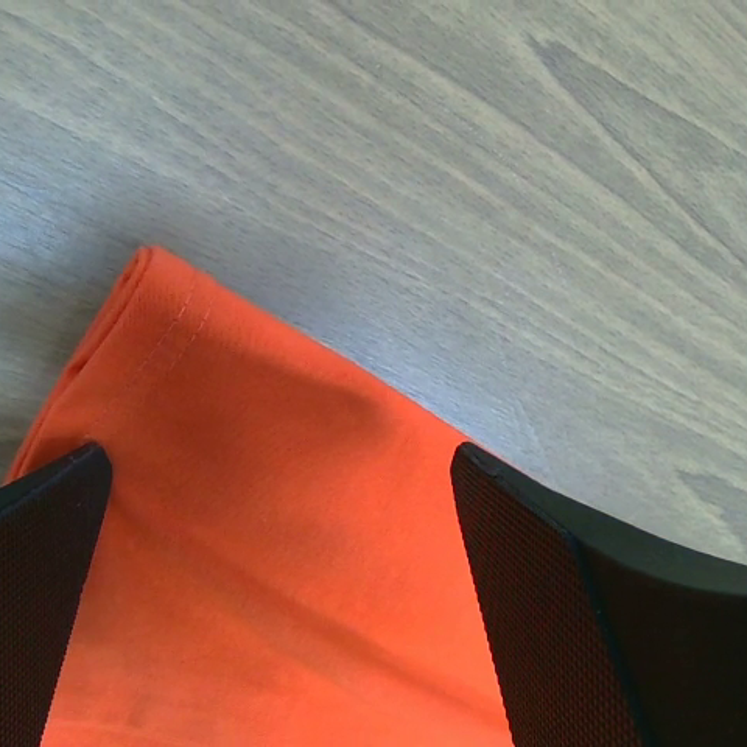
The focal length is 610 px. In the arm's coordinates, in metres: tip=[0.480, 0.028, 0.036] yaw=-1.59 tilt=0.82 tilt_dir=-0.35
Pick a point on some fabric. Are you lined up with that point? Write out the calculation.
Fabric: at (277, 595)
Where the gripper would land if it went straight down: (258, 445)
Offset right in the picture ≈ 0.007 m
Offset up in the picture ≈ -0.045 m
Picture right, in the arm's axes = (cos(yaw), sin(yaw)) = (cos(-1.59), sin(-1.59)) = (-0.019, -1.000)
Picture up, in the arm's axes = (-sin(yaw), cos(yaw)) = (1.000, -0.019)
Move = offset right · picture right + offset up · picture up = 0.007 · (-0.019, -1.000) + (-0.045) · (1.000, -0.019) = (-0.045, -0.006) m
Target = tip + move = (0.480, 0.028) + (-0.045, -0.006) = (0.435, 0.022) m
Length of the move = √((-0.045)² + (-0.006)²) = 0.045 m
Lined up (within 0.02 m)? 0.045 ≥ 0.02, so no
